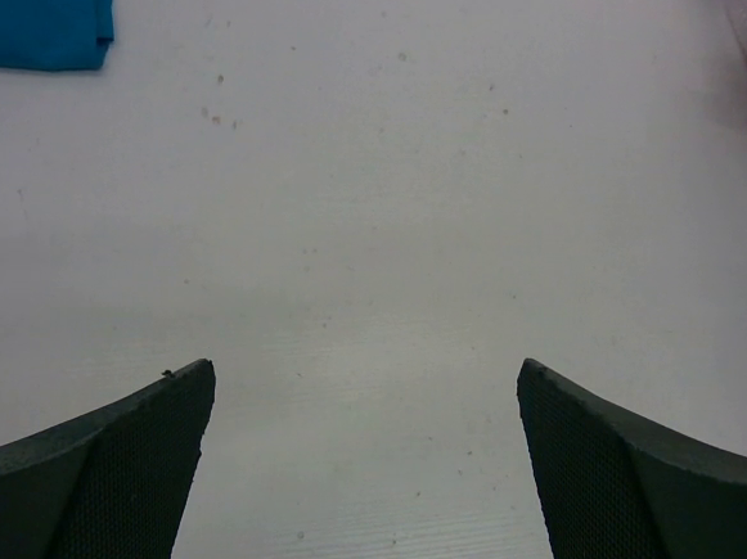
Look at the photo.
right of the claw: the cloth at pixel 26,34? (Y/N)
N
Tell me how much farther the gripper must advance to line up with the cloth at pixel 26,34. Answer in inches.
11.5 inches
